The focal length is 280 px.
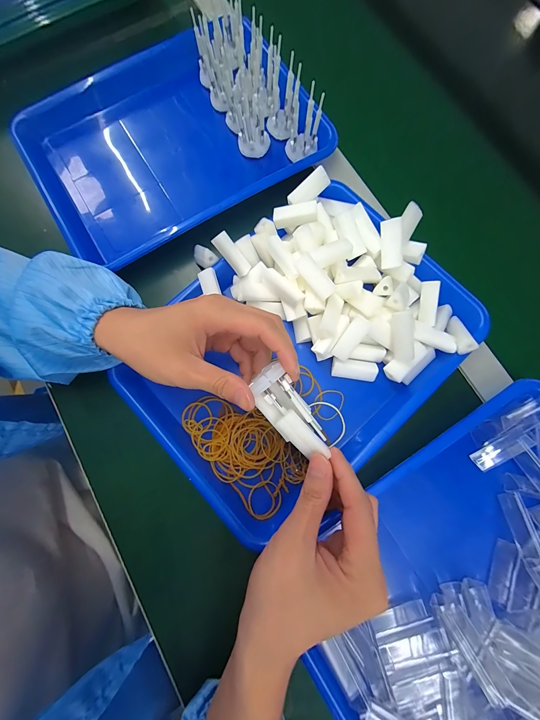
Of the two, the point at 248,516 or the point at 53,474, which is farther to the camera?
the point at 53,474

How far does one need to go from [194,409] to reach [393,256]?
0.25m

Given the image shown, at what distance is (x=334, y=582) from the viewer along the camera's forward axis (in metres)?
0.17

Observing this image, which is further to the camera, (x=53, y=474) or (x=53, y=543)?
(x=53, y=474)

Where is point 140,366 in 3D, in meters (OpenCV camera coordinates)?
(-0.102, 0.005, 0.224)

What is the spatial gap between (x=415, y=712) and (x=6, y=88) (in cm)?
83.6

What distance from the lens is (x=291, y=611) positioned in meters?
0.17

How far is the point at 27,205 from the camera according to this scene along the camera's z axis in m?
0.41

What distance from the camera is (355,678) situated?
0.801 ft

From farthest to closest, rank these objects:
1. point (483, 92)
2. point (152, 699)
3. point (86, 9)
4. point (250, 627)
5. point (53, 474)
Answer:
point (483, 92), point (86, 9), point (53, 474), point (152, 699), point (250, 627)

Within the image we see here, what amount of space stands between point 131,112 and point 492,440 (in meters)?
0.59

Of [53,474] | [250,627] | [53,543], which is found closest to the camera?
[250,627]

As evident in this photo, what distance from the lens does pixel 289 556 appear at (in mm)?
180

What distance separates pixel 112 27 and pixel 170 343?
517 millimetres

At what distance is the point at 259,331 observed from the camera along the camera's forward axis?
0.660 ft

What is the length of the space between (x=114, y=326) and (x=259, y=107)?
0.33 metres

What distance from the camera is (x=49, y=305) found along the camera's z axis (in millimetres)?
225

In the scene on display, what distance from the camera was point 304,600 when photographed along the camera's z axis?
0.17 meters

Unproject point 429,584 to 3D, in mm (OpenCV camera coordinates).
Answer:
(151, 212, 268)

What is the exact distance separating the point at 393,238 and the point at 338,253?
5.4cm

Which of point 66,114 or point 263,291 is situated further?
point 66,114

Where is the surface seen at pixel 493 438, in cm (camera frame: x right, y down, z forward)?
(21.9, 7.7, 27.8)

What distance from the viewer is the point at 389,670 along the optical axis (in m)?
0.24
